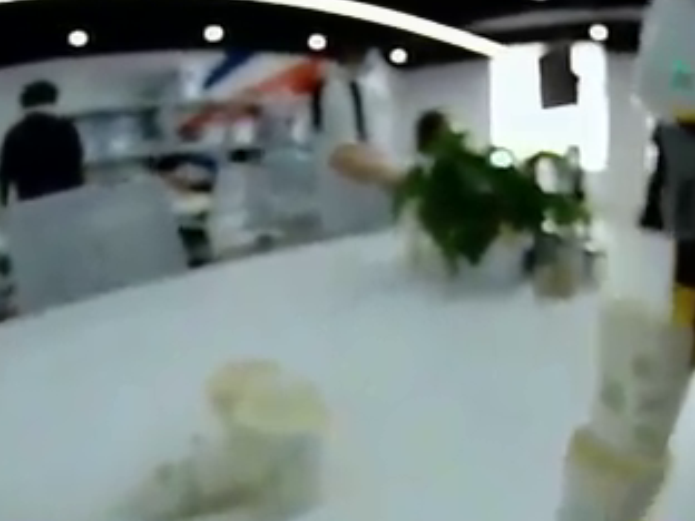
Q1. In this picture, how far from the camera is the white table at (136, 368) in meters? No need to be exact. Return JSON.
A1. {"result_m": 0.60}

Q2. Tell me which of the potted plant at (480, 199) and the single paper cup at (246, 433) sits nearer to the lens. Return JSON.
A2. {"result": "single paper cup"}

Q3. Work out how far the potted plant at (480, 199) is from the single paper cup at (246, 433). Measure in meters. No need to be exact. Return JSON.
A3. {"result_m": 0.63}

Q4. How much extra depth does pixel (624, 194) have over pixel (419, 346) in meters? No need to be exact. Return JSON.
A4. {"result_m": 4.05}

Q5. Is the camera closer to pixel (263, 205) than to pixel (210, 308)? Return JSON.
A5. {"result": false}

